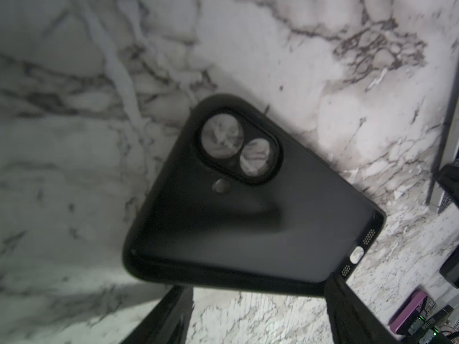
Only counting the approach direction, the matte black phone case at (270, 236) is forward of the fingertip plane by 2.0 cm.
